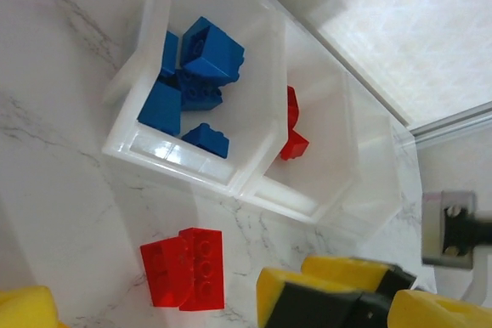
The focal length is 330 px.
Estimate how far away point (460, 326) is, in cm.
7.2
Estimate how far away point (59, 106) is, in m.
0.24
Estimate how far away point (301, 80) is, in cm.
39.2
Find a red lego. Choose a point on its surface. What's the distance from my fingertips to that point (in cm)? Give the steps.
Where the fingertips would meet: pixel (222, 305), depth ~ 9.5 cm
Red lego: pixel (204, 241), depth ~ 26.7 cm
Ahead = object depth - fingertip depth = 26.7 - 9.5 = 17.2 cm
Right of the fingertips ~ -1.3 cm
Down from the fingertips ~ 0.2 cm
Total distance = sqrt(ahead**2 + right**2 + down**2) = sqrt(17.2**2 + (-1.3)**2 + 0.2**2) = 17.3 cm
